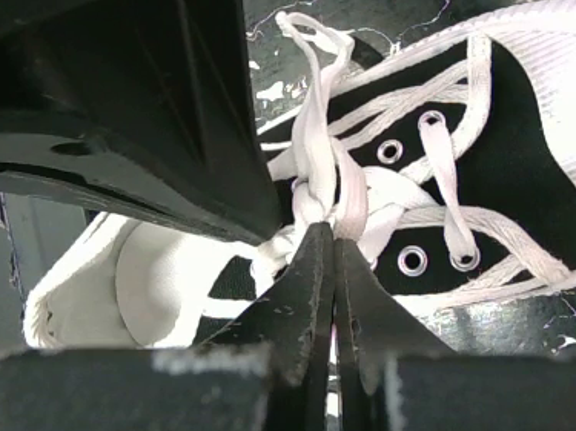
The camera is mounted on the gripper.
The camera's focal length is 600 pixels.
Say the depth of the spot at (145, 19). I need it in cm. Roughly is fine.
Approx. 12 centimetres

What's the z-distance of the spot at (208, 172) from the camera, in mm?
Approx. 144 millimetres

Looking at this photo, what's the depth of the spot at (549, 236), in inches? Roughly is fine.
Approx. 6 inches

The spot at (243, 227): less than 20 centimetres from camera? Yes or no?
Yes

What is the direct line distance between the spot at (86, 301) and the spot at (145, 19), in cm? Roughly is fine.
Approx. 15 centimetres

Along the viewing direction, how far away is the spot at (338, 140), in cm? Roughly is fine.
Approx. 18 centimetres

